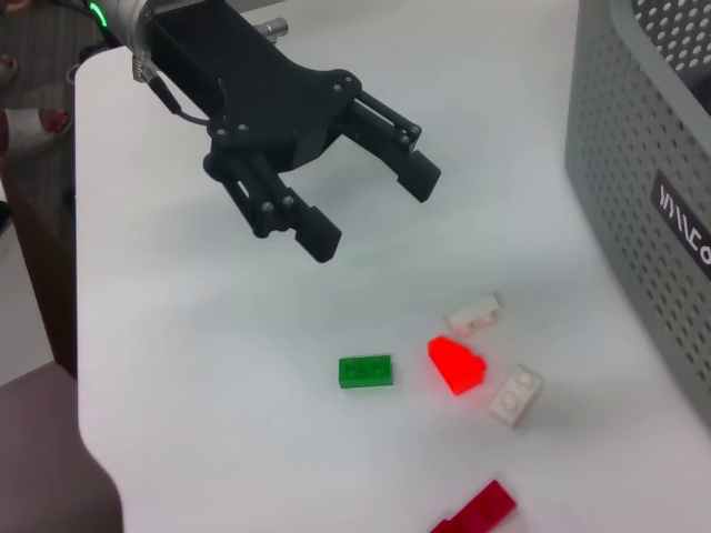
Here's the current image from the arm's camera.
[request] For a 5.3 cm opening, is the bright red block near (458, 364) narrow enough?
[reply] yep
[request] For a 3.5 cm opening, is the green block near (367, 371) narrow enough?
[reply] yep
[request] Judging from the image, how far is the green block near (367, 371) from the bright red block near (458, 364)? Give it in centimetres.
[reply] approx. 5 cm
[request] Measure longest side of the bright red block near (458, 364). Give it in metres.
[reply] approx. 0.04 m
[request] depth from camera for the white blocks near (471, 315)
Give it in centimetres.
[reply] approx. 41 cm
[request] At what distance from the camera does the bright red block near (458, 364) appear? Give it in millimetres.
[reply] approx. 386 mm
